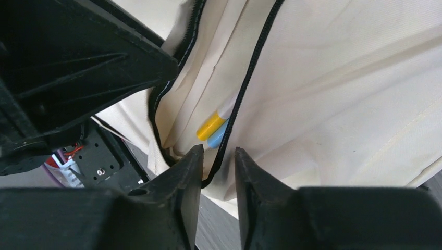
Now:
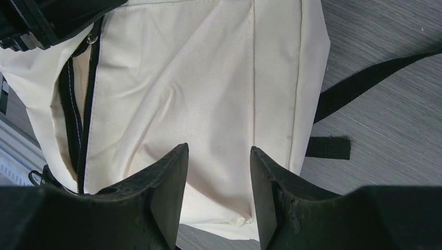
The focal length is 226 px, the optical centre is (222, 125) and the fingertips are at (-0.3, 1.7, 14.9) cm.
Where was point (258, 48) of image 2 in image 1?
out of view
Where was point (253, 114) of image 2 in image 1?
[403, 134]
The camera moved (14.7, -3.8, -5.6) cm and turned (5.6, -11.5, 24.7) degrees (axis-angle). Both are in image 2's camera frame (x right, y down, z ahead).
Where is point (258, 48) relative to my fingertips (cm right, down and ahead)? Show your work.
Same point in image 1: out of view, so can't triangulate
Depth: about 18.0 cm
Right of the camera = (x - centre x) * depth / focal length = (258 - 222) * 18.0 / 226 = 2.9 cm
Down from the camera = (y - centre y) * depth / focal length = (48 - 125) * 18.0 / 226 = -6.1 cm
Offset = (right, down, depth) - fingertips = (2.9, -6.1, 18.0) - (-0.3, 1.7, 14.9) = (3.2, -7.8, 3.1) cm
Between the fingers? no
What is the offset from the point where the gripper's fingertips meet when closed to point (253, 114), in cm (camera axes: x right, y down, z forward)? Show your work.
Same point in image 1: (403, 134)
Lens distortion: small
Corrected for the turn = (403, 134) rotated by (-5.6, 11.5, -24.7) degrees = (478, 57)
Parallax in x = 478 - 253 = 225 px
Pixels from centre = 478 - 222 = 256 px
Depth = (focal length * move right - pixels from centre * move ahead) / parallax = (226 * 14.7 - 256 * (-5.6)) / 225 = (3322.2 - (-1433.6)) / 225 = 4755.8 / 225 = 21.1 cm
Right of the camera = (x - centre x) * depth / focal length = (253 - 222) * 21.1 / 226 = 2.9 cm
Down from the camera = (y - centre y) * depth / focal length = (114 - 125) * 21.1 / 226 = -1.0 cm
Offset = (right, down, depth) - fingertips = (2.9, -1.0, 21.1) - (-0.3, 1.7, 14.9) = (3.2, -2.7, 6.2) cm
Between the fingers? no
